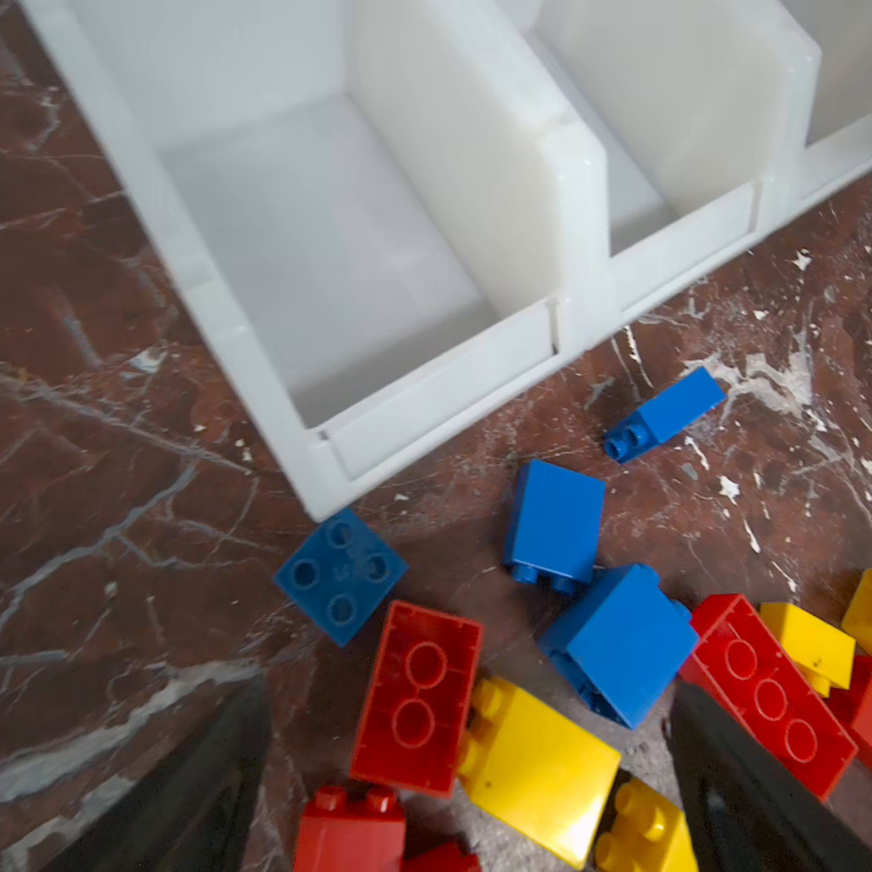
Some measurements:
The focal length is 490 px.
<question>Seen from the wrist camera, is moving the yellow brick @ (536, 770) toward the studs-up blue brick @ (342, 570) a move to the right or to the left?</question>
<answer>left</answer>
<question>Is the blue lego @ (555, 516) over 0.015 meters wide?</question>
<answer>yep</answer>
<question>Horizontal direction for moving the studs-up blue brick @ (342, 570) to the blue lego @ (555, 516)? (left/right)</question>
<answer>right</answer>
